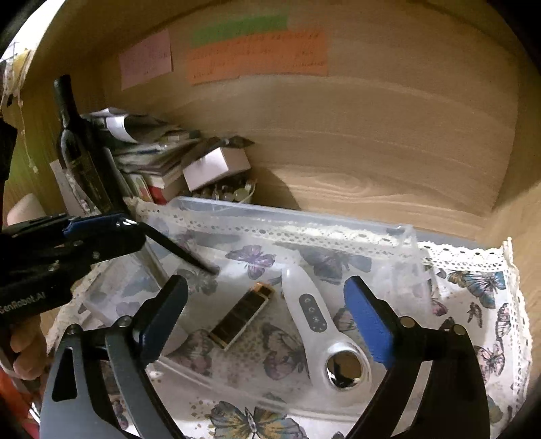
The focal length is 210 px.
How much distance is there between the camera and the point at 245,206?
0.678ft

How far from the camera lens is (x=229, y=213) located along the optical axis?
0.804ft

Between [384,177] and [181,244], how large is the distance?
0.977 ft

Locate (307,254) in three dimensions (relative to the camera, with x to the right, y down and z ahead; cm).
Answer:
(5.0, 3.6, 24.4)

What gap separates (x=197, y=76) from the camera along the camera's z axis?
0.248 m

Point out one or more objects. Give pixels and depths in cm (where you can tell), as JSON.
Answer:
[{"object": "white box", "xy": [216, 166], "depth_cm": 25.5}, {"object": "clear plastic bin", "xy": [287, 216]}, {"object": "dark metallic lighter", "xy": [242, 315], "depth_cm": 17.9}, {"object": "butterfly-print cloth", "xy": [479, 304]}, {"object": "dark bottle", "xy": [80, 152]}]

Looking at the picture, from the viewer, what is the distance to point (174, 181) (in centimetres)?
27.3

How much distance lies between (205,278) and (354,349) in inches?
6.75

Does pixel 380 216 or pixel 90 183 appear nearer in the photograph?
pixel 90 183

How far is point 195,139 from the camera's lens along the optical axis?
284 millimetres

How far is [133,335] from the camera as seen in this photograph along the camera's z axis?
0.061 m

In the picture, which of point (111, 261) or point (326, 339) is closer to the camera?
point (326, 339)

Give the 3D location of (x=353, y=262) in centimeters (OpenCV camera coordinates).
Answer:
(10.4, 4.6, 22.8)

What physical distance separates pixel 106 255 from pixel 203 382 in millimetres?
129

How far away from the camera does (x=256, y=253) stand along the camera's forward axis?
0.828 feet

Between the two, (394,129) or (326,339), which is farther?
(394,129)

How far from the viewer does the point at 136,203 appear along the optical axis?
0.895 ft

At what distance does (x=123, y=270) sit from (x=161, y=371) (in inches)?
6.11
